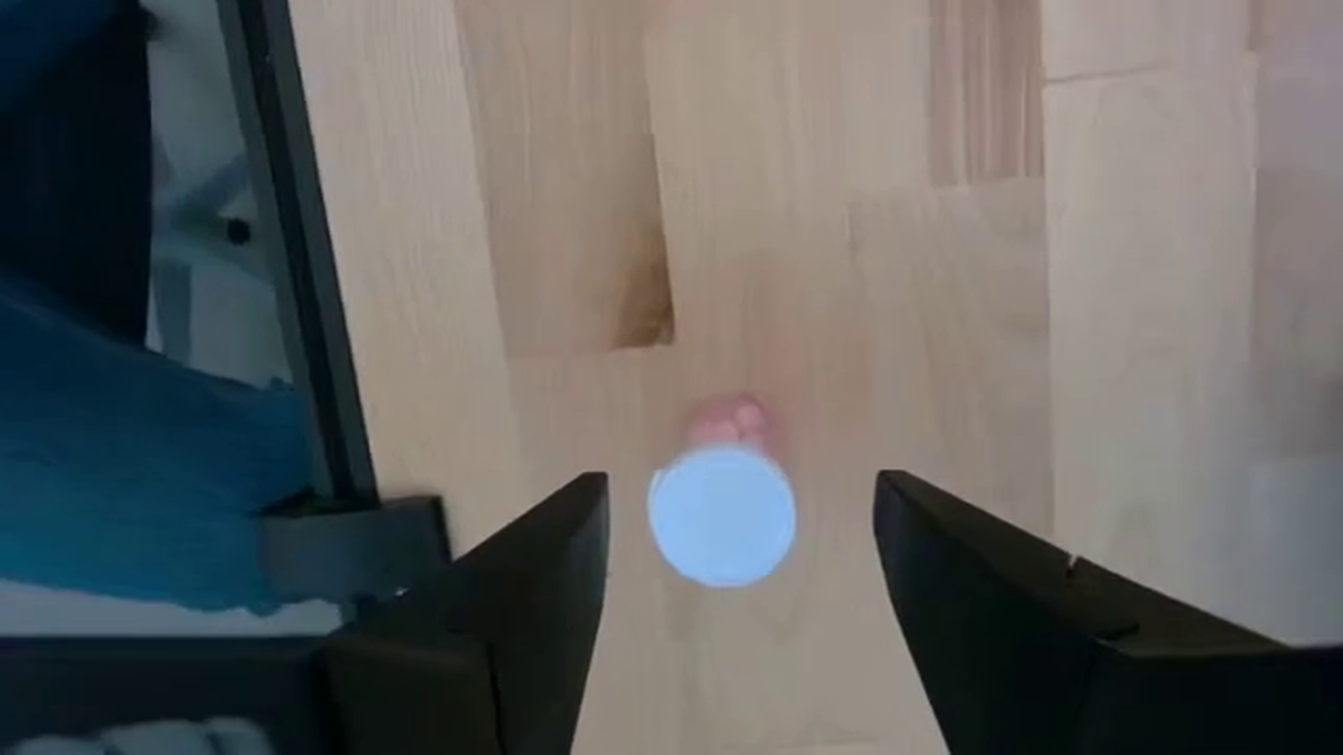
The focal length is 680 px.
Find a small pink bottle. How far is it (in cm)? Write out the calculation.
Position in the image: (725, 514)
Opposite edges: (650, 502), (789, 484)
Apparent size = sqrt((789 - 650)^2 + (502 - 484)^2) = 140 px
Physical size ≈ 2.5 cm
Distance from the camera = focal length * physical size / apparent size = 680 * 2.5 / 140 = 12.1 cm
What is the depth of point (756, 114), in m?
0.167
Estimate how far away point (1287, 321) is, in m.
0.162
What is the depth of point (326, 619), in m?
0.210
